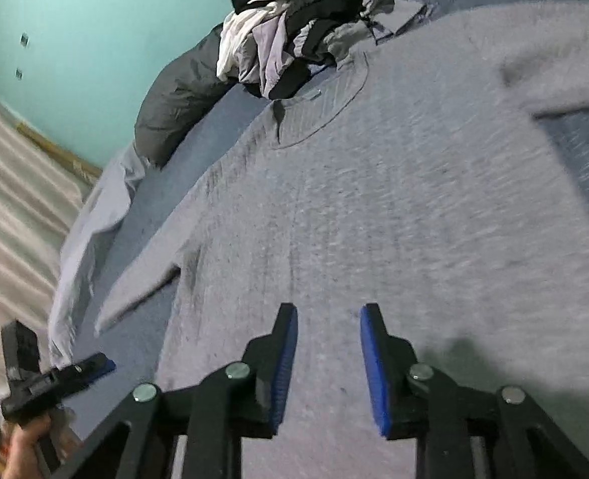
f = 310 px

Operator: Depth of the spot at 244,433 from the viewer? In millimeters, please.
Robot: 70 millimeters.
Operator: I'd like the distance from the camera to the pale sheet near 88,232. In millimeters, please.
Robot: 1071 millimeters.
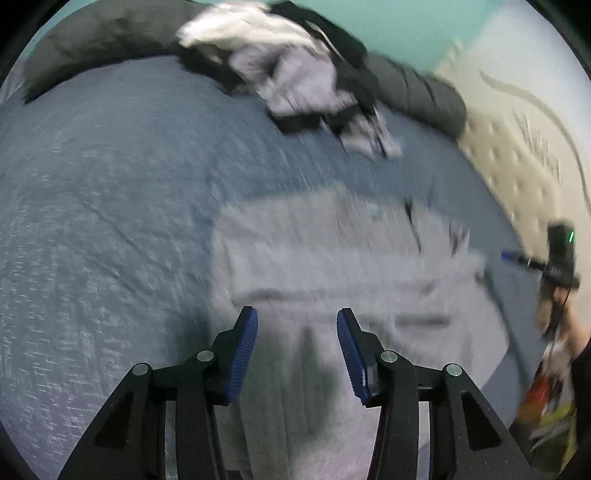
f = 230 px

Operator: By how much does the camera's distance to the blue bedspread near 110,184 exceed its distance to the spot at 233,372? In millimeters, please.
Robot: 102 millimeters.
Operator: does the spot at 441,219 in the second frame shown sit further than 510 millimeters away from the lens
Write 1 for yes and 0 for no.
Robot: 0
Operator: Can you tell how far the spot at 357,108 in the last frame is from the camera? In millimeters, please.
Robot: 361 millimeters.
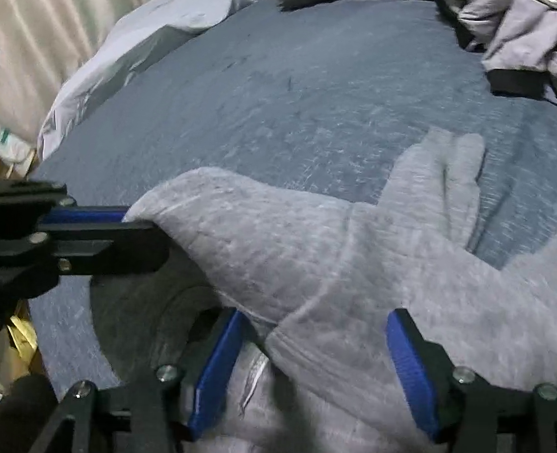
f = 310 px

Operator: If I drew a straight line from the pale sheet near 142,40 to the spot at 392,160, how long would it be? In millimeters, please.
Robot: 862 millimeters.
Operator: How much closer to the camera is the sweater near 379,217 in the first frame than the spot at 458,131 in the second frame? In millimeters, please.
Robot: 532 millimeters.
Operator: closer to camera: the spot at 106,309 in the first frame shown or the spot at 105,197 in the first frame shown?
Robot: The spot at 106,309 in the first frame shown.
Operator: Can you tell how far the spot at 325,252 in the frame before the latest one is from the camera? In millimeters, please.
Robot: 215 millimeters.
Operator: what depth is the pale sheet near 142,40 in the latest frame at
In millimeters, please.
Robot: 744 millimeters.
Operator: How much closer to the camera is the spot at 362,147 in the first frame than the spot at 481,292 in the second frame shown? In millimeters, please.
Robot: 46 millimeters.
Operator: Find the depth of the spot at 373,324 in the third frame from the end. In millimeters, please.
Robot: 101 millimeters.
